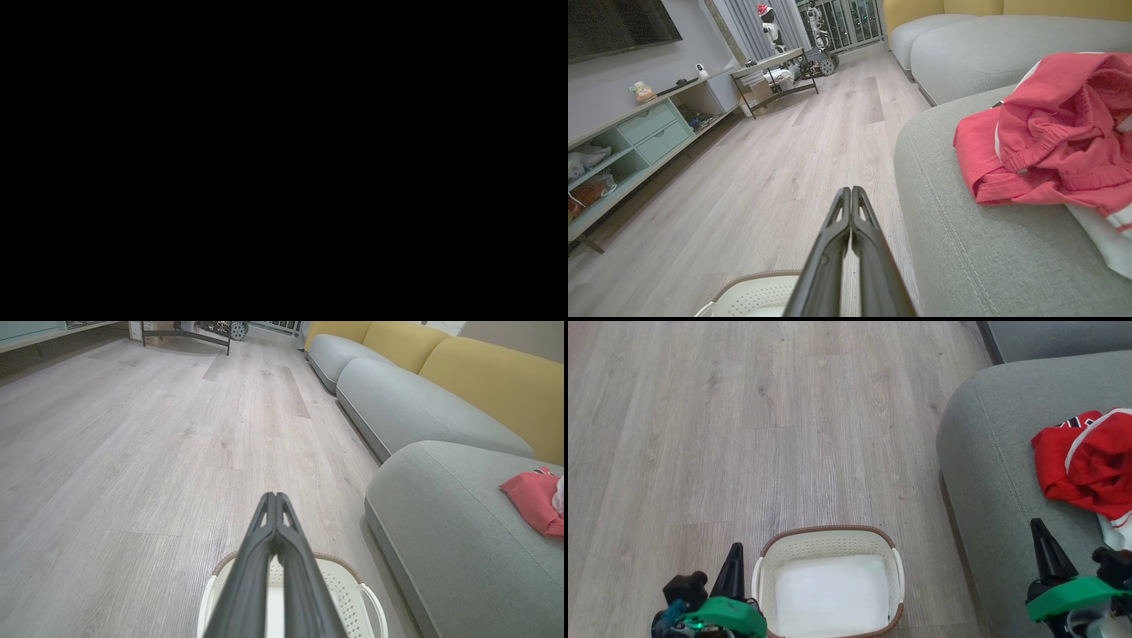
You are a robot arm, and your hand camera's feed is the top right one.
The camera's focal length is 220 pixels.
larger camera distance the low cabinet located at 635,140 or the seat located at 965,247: The low cabinet
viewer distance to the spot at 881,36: 3.4m
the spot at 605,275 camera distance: 0.9m
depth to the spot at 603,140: 1.3m
